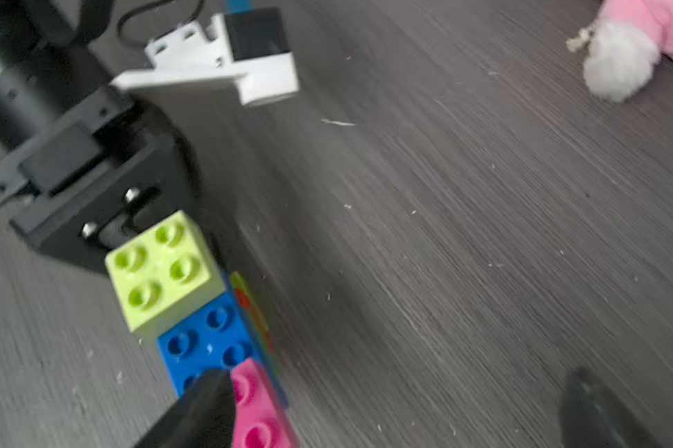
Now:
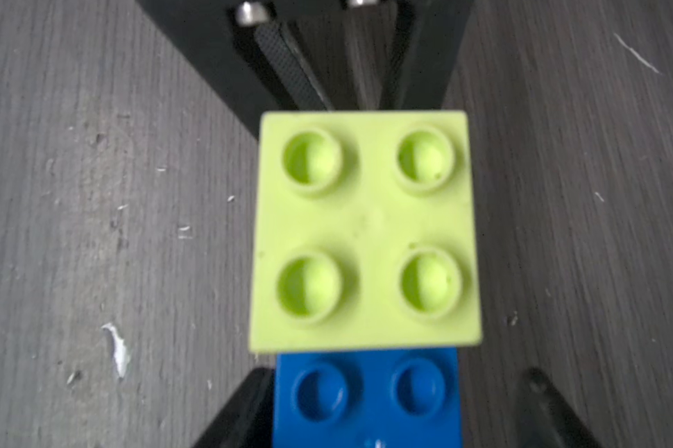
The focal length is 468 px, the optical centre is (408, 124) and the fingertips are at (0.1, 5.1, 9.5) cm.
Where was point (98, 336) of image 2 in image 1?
out of view
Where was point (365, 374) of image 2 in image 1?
[195, 328]
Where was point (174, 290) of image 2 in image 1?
[128, 412]
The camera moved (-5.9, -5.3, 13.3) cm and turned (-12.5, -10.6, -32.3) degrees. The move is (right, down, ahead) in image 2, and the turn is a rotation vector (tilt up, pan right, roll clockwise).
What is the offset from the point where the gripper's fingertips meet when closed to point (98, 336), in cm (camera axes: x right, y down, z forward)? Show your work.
In image 1: out of view, so can't triangulate
Depth by eye ≈ 14.6 cm
Right of the camera ≈ -9.7 cm
Down from the camera ≈ 6.2 cm
From the fingertips = (right, down, depth) - fingertips = (-9.7, 6.2, 14.6) - (0.1, 5.1, 9.5) = (-9.8, 1.1, 5.1) cm
Between the fingers? no
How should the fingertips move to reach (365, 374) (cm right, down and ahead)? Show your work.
In image 1: (195, 328)
Lens distortion: small
Without the rotation = (195, 328) rotated by (12.5, 10.6, 32.3) degrees = (255, 106)
Shift in y = 106 - 374 = -268 px
Pixels from centre = 106 - 124 = -18 px
Depth = (focal length · move down - pixels from centre · move ahead) / shift = (468 · (-5.3) - (-18) · 13.3) / (-268) = (-2480.4 - (-239.4)) / (-268) = -2241 / (-268) = 8.4 cm
Right of the camera ≈ -0.8 cm
Down from the camera ≈ 4.2 cm
From the fingertips = (right, down, depth) - fingertips = (-0.8, 4.2, 8.4) - (0.1, 5.1, 9.5) = (-0.9, -0.9, -1.1) cm
Between the fingers? maybe
